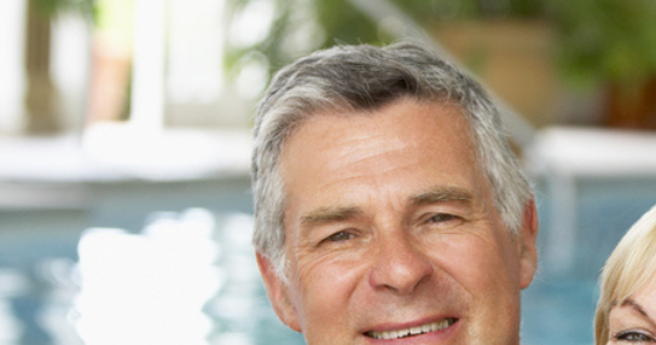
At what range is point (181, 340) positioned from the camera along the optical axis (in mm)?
4805

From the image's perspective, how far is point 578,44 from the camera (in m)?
9.76

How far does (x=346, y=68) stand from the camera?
1.94m

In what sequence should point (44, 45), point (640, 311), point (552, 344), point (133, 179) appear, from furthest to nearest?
point (44, 45)
point (133, 179)
point (552, 344)
point (640, 311)

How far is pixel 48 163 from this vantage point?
8580 millimetres

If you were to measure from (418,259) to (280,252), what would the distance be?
0.23m

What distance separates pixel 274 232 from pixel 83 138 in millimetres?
6202

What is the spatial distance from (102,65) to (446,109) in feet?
38.2

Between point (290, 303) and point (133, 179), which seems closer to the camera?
point (290, 303)

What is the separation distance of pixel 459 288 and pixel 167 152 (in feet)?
26.9

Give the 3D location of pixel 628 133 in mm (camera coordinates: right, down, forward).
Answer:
(3054, -401, 15641)

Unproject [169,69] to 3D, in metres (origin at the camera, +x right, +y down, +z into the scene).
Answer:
(-1.28, -0.84, 12.78)

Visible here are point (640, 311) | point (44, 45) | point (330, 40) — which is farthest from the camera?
point (44, 45)

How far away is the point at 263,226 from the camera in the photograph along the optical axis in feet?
6.54

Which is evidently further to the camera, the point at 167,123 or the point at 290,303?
the point at 167,123

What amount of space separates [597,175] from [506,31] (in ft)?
3.84

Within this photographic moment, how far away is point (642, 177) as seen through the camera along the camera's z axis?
8992 millimetres

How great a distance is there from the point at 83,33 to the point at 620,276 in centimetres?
1007

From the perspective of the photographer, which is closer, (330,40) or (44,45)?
(330,40)

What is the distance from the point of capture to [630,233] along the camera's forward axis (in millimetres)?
1802

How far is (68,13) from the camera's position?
7.67 metres

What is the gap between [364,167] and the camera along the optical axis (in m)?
1.85

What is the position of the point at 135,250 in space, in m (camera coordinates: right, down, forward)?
(-0.78, 0.32, 6.39)
